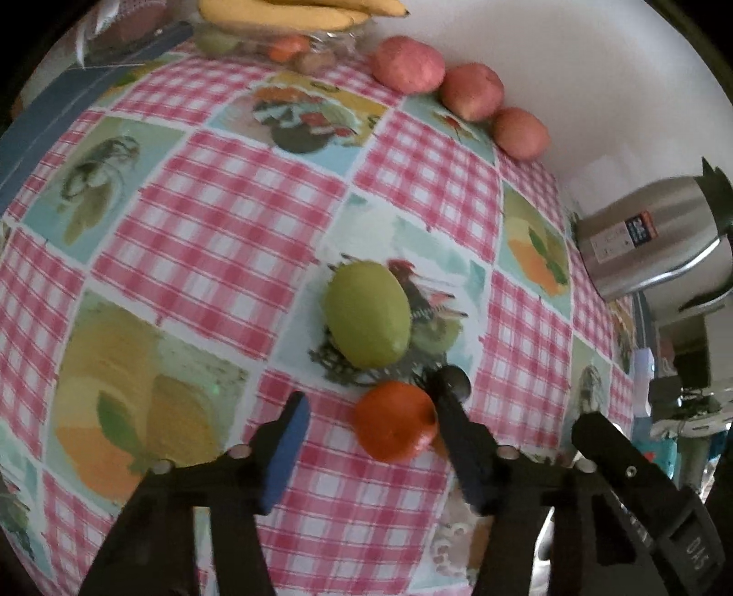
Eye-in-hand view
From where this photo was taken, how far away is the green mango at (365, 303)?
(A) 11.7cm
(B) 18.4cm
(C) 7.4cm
A
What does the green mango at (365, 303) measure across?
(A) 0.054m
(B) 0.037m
B
